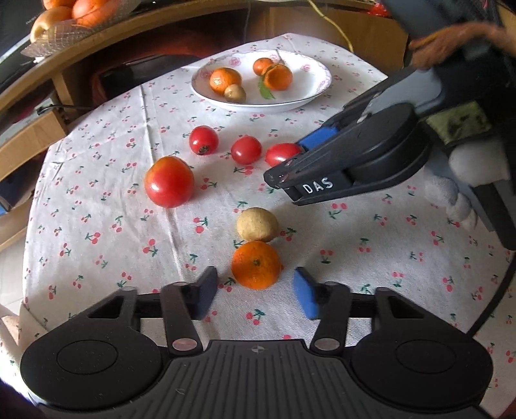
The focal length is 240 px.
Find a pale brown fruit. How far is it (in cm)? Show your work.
Location: (257, 225)
Endpoints: (236, 223), (279, 225)
Size in pixels = sqrt((279 - 236)**2 + (225 - 223)**2) = 43 px
Physical size ~ 3.1 cm
Distance from the camera = focal length * physical size / size in pixels = 240 * 3.1 / 43 = 17.3 cm
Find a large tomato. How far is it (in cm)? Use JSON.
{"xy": [168, 181], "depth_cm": 17.8}
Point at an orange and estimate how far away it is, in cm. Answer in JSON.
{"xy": [256, 265], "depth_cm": 14.9}
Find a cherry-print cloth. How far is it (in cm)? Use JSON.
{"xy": [97, 206], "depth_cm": 20.6}
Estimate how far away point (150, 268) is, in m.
0.17
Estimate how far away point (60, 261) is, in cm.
17.1
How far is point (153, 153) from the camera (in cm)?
24.4
